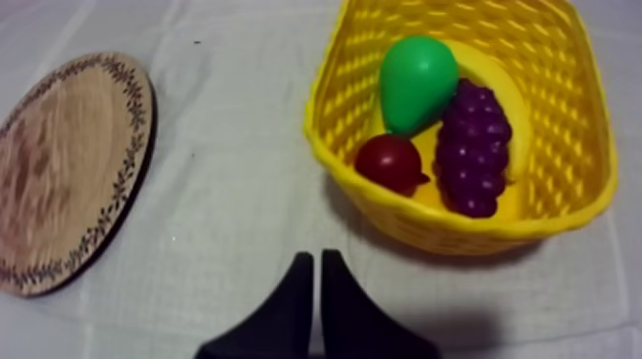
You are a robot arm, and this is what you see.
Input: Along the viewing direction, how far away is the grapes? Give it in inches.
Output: 9.2 inches
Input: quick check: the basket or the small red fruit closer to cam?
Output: the basket
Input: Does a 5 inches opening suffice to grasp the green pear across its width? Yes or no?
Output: yes
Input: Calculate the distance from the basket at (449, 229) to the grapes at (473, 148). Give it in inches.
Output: 3.7 inches
